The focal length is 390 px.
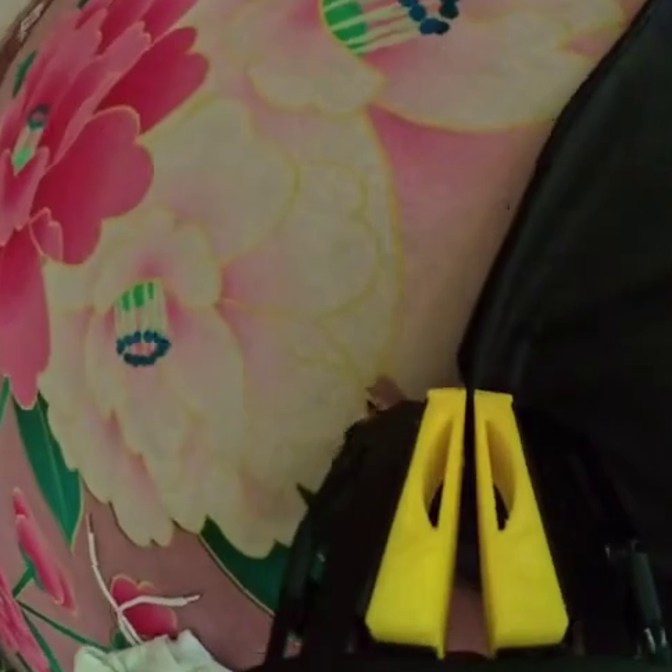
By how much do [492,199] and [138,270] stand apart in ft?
0.993

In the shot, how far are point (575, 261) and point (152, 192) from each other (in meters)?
0.358

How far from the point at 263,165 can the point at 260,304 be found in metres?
0.107

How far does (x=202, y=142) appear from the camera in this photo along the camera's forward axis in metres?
0.328

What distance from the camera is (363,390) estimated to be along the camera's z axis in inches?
9.90

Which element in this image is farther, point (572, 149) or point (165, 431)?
point (165, 431)

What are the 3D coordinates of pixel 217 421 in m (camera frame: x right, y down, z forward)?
(-0.095, 0.062, 0.305)

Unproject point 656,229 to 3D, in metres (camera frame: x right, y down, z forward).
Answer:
(0.187, -0.075, 0.182)

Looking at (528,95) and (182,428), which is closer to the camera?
(528,95)

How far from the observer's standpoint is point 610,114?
0.648 ft

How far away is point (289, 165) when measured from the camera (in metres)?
0.286

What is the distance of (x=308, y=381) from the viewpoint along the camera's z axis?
269 millimetres

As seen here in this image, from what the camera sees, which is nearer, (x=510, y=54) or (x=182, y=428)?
(x=510, y=54)

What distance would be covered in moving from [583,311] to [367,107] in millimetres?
206

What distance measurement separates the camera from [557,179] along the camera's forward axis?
0.208 meters

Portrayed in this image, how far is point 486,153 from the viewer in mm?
225

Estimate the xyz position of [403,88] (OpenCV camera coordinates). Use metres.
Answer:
(0.035, -0.177, 0.253)

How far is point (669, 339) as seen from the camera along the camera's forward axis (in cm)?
17.3

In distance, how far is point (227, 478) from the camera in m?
0.301

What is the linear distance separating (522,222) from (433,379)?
0.362ft

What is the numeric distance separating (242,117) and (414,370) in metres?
0.253
